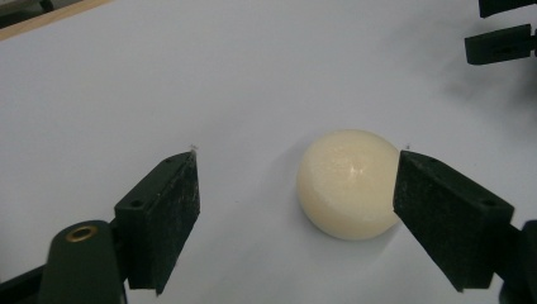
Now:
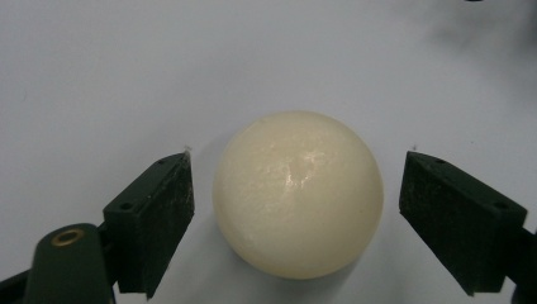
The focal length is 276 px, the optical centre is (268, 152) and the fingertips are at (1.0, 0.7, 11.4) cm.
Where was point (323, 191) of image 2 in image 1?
[375, 177]
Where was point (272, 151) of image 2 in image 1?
[340, 151]
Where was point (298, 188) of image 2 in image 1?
[358, 174]
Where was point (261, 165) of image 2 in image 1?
[334, 159]
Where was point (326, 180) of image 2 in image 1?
[376, 170]
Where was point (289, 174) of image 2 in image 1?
[352, 165]
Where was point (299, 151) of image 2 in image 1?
[358, 152]
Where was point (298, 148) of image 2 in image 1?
[357, 150]
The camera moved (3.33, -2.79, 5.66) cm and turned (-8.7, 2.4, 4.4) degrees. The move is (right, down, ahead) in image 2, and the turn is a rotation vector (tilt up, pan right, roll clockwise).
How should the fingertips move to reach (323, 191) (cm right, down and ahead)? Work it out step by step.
Same point in image 1: (375, 177)
Lens distortion: small
Without the rotation = (375, 177) rotated by (8.7, -2.4, -4.4) degrees = (362, 127)
Parallax in y = 127 - 191 = -64 px
Pixels from centre = 127 - 152 = -25 px
Depth = (focal length × move down - pixels from centre × move ahead) / parallax = (276 × (-2.79) - (-25) × 5.66) / (-64) = (-770.04 - (-141.5)) / (-64) = -628.54 / (-64) = 9.8 cm
Right of the camera = (x - centre x) × depth / focal length = (323 - 268) × 9.8 / 276 = 2.0 cm
Down from the camera = (y - centre y) × depth / focal length = (191 - 152) × 9.8 / 276 = 1.4 cm
From the fingertips = (right, down, depth) - fingertips = (2.0, 1.4, 9.8) - (1.0, 0.7, 11.4) = (1.0, 0.7, -1.6) cm
Between the fingers? yes
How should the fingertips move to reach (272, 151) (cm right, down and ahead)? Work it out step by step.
Same point in image 1: (340, 151)
Lens distortion: small
Without the rotation = (340, 151) rotated by (8.7, -2.4, -4.4) degrees = (327, 104)
Parallax in x = 327 - 272 = 55 px
Pixels from centre = 327 - 268 = 59 px
Depth = (focal length × move right - pixels from centre × move ahead) / parallax = (276 × 3.33 - 59 × 5.66) / 55 = (919.08 - 333.94) / 55 = 585.14 / 55 = 10.6 cm
Right of the camera = (x - centre x) × depth / focal length = (272 - 268) × 10.6 / 276 = 0.2 cm
Down from the camera = (y - centre y) × depth / focal length = (151 - 152) × 10.6 / 276 = 0.0 cm
From the fingertips = (right, down, depth) - fingertips = (0.2, 0.0, 10.6) - (1.0, 0.7, 11.4) = (-0.8, -0.7, -0.8) cm
Between the fingers? yes
